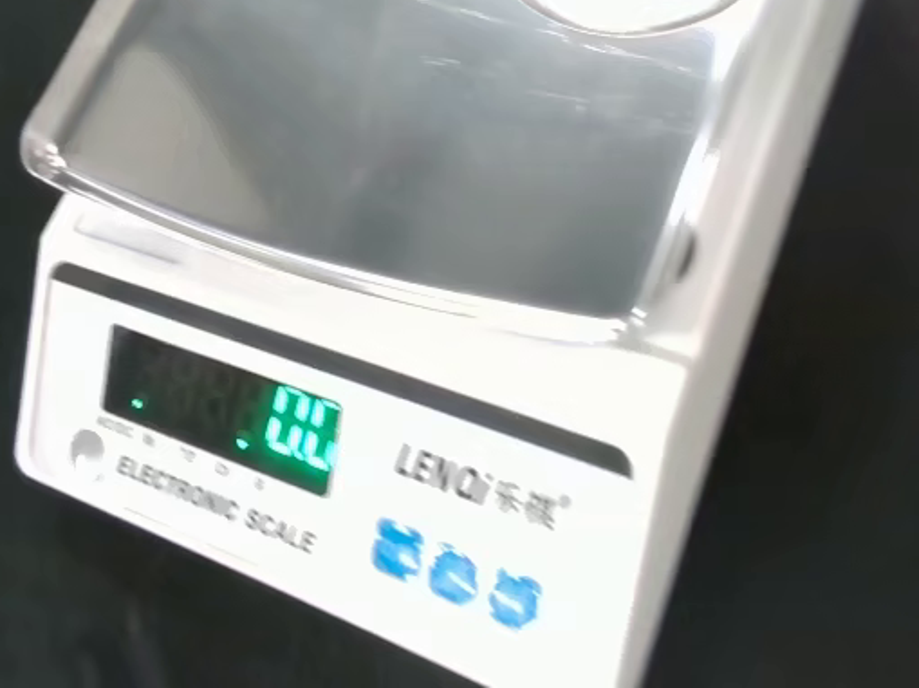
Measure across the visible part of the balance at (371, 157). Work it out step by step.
Actual span ~ 20.1 cm
Edge pixels: (65, 58), (765, 284)
Span in pixels = sqrt((765 - 65)**2 + (284 - 58)**2) = 736 px
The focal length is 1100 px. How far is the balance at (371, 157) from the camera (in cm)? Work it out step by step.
Depth = focal length * actual span / span in pixels = 1100 * 20.1 / 736 = 30.0 cm
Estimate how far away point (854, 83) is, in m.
0.33
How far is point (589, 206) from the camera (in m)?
0.28
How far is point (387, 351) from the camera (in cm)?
27.3
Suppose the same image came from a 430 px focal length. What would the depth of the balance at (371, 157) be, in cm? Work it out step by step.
Depth = focal length * actual span / span in pixels = 430 * 20.1 / 736 = 11.7 cm
